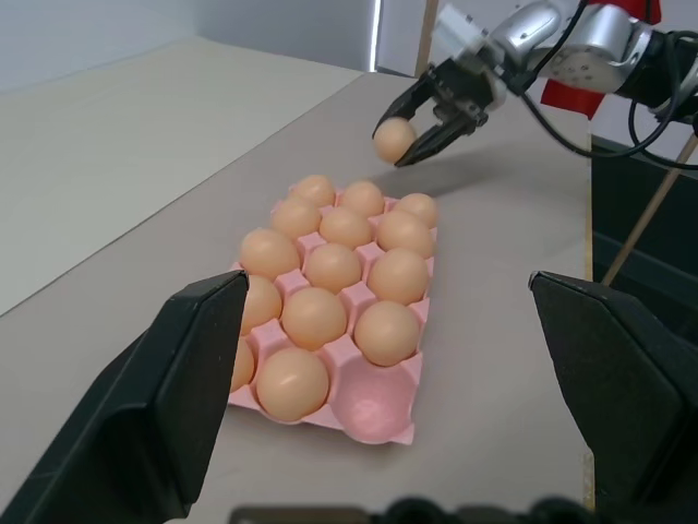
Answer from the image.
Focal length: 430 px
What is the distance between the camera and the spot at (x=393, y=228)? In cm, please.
31.5 cm
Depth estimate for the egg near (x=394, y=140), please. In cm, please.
39.6 cm
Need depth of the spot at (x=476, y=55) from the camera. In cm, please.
35.1 cm
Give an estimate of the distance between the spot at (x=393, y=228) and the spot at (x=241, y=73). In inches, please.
20.8 in
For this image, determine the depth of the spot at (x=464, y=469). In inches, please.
8.9 in
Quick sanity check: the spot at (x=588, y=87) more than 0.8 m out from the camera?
no
